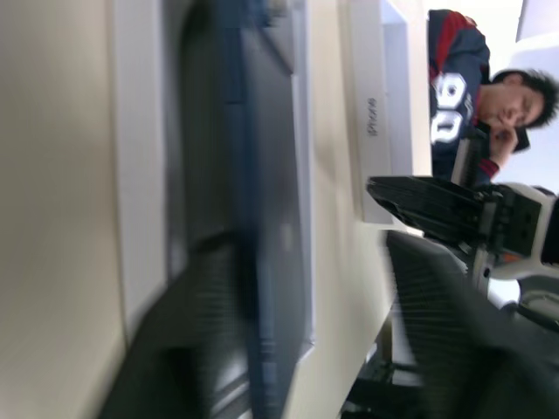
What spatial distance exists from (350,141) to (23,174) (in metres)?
0.262

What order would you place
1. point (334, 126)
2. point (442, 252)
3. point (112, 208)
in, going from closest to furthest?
point (442, 252), point (112, 208), point (334, 126)

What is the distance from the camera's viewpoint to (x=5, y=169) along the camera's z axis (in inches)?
3.58

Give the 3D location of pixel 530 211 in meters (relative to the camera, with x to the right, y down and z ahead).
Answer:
(0.141, 0.000, 0.192)

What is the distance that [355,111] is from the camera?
0.321 metres

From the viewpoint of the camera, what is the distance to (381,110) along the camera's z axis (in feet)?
1.039

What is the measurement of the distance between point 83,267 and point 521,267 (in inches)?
8.61

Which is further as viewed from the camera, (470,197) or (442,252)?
(470,197)

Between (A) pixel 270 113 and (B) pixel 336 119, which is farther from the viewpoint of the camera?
(B) pixel 336 119

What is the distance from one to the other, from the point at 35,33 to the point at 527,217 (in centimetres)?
23.7

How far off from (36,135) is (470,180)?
22.5 cm

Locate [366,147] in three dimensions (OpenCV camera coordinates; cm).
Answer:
(8.2, -6.0, 32.8)

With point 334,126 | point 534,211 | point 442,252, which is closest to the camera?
point 442,252

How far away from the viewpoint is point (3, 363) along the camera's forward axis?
0.094 m

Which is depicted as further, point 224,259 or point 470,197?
point 470,197

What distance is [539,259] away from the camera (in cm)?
19.1

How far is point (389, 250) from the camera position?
3.65 inches

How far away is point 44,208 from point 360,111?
0.282 meters

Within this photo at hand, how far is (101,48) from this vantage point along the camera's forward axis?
105 millimetres

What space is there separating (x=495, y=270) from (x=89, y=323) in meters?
0.209

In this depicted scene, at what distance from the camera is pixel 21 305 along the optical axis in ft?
0.316

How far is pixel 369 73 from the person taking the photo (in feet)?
1.030

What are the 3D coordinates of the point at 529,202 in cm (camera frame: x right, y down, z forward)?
(14.1, -0.5, 19.2)
